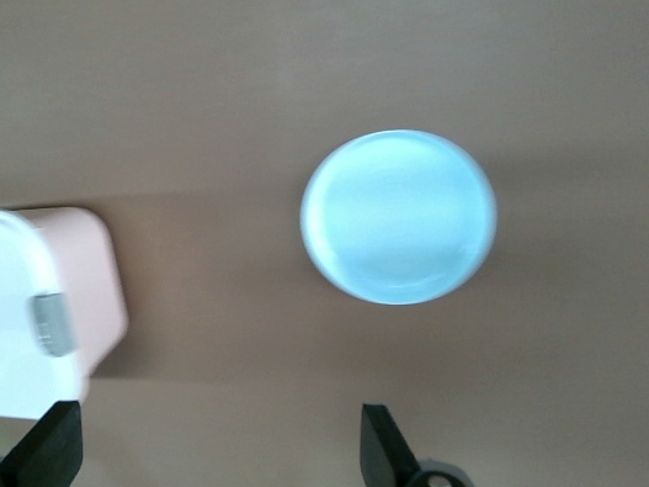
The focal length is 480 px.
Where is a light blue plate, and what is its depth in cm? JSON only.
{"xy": [398, 207], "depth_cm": 49.6}
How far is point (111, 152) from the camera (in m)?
0.58
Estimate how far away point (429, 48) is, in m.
0.45
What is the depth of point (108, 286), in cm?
59.9
